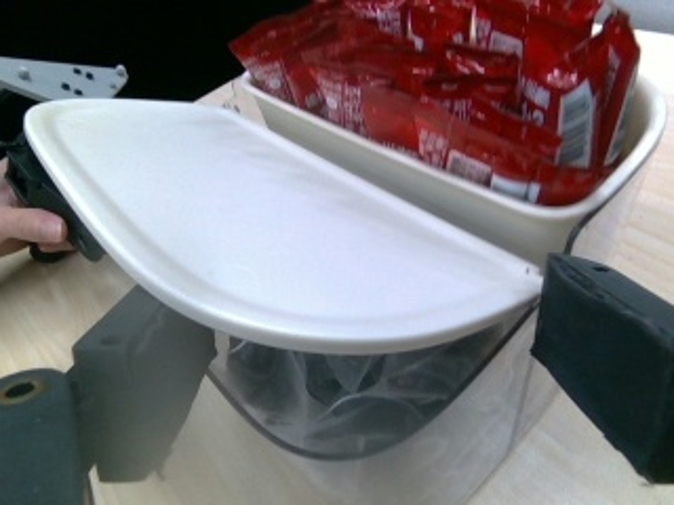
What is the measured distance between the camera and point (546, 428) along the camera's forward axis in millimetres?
207

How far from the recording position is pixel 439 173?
0.131 m

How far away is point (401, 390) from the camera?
0.131 metres

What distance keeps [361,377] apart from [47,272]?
1.099 feet

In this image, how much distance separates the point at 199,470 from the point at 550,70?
228mm

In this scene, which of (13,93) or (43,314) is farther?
(43,314)

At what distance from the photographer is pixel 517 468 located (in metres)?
0.199

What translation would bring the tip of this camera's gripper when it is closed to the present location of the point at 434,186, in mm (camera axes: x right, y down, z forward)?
(20, -26, 21)

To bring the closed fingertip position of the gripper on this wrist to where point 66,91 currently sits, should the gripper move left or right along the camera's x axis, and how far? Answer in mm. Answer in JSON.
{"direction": "left", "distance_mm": 172}

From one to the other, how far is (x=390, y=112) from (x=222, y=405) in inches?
7.29

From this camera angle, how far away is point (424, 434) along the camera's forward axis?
12.7 centimetres

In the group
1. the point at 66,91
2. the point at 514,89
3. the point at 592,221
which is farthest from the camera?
the point at 66,91

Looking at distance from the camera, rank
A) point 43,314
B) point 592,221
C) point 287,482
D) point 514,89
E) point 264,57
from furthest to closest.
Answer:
1. point 43,314
2. point 287,482
3. point 264,57
4. point 514,89
5. point 592,221

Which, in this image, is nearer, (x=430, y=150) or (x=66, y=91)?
(x=430, y=150)

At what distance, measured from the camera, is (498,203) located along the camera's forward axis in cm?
11.9

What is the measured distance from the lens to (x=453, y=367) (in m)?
0.124

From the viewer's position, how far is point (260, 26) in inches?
7.48

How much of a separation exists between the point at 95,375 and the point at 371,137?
0.371 feet

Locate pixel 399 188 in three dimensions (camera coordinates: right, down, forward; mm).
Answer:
(20, -20, 145)

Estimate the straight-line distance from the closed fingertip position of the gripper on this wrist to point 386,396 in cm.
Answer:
4.1

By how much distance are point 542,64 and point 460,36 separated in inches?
1.79

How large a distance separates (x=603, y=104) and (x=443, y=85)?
0.148 ft

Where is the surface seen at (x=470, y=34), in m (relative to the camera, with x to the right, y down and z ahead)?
(0.050, -0.081, 0.170)

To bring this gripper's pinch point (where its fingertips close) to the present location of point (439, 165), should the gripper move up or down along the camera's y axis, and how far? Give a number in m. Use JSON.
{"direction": "up", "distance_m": 0.032}

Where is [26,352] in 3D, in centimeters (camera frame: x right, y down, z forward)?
(-21.3, 6.9, 31.1)

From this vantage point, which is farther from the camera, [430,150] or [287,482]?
[287,482]

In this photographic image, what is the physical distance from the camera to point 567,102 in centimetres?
11.8
